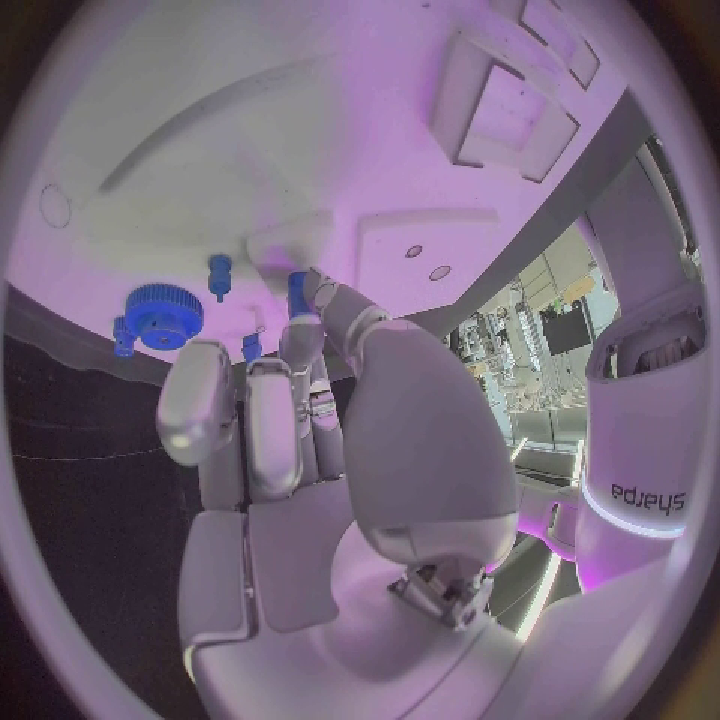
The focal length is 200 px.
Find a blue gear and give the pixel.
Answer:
(162, 314)

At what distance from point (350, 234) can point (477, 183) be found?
88mm

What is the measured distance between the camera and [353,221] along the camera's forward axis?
10.9cm

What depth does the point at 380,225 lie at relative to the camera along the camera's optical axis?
111 millimetres

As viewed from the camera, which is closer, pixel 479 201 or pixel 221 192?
pixel 221 192

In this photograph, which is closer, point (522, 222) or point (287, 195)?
point (287, 195)

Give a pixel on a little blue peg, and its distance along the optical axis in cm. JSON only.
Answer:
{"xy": [221, 272], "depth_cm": 9.8}

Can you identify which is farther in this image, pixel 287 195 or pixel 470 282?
pixel 470 282

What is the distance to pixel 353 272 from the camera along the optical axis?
15.2 centimetres

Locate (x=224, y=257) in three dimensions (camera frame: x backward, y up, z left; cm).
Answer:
(-9.9, 4.8, 7.6)

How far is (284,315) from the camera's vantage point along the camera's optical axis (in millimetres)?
186

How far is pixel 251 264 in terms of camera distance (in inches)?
4.47

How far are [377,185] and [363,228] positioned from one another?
25mm

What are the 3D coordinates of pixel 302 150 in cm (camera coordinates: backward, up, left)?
(-6.5, 6.9, 2.1)

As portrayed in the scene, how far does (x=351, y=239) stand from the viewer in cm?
12.1

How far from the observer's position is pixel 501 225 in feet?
0.443

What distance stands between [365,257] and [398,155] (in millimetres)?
62

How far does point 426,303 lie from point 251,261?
209 mm

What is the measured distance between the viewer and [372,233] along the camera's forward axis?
114 mm
